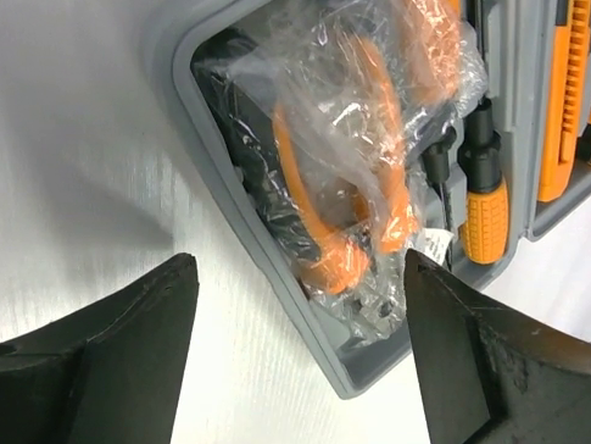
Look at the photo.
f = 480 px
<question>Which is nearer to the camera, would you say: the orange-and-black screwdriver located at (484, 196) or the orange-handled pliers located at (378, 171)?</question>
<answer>orange-handled pliers</answer>
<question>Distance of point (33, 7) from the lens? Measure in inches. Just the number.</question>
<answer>3.8</answer>
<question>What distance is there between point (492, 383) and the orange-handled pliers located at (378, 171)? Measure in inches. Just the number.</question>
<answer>3.1</answer>
